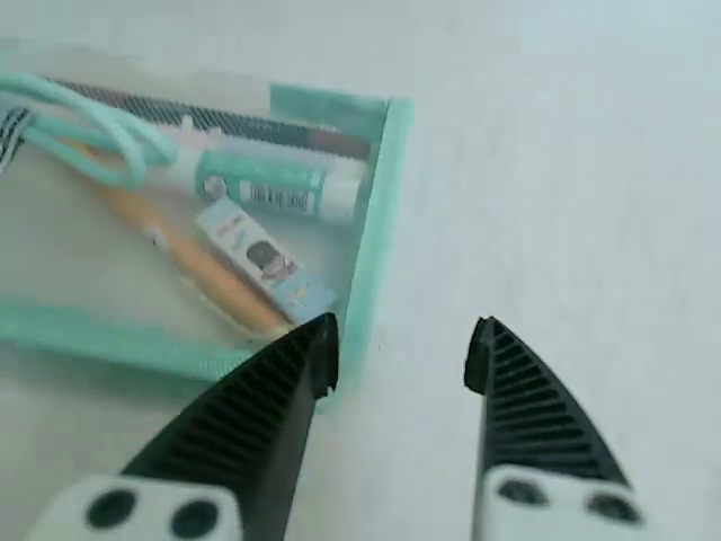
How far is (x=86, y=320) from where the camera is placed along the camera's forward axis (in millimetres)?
187

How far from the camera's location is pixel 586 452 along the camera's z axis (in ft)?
0.28

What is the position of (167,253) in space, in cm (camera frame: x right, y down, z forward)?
(-8.2, -0.7, 20.5)

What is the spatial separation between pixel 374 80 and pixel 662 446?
0.20 m

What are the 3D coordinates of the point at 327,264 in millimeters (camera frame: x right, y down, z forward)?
(-19, -3, 212)

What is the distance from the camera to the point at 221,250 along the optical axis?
8.01 inches

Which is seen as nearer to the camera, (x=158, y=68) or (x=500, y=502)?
(x=500, y=502)

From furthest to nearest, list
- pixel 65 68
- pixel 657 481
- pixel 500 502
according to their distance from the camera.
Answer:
pixel 65 68 > pixel 657 481 > pixel 500 502

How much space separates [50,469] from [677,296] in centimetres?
24.0

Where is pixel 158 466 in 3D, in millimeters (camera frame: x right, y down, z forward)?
(-36, 33, 86)

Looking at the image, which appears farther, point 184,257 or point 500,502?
point 184,257

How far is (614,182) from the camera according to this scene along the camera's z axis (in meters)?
0.23

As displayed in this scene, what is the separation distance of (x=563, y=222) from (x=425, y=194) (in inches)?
2.40

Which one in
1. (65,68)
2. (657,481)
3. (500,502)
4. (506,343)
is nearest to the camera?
(500,502)

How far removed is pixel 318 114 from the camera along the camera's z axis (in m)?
0.24

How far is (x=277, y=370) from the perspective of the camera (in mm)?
116

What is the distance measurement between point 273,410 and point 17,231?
0.17m

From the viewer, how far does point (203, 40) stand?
0.840 feet

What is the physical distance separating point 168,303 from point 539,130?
7.25 inches

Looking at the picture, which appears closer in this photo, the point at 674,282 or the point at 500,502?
the point at 500,502

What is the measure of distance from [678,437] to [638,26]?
22.8 cm

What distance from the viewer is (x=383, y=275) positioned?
207 mm

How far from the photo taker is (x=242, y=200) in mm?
218
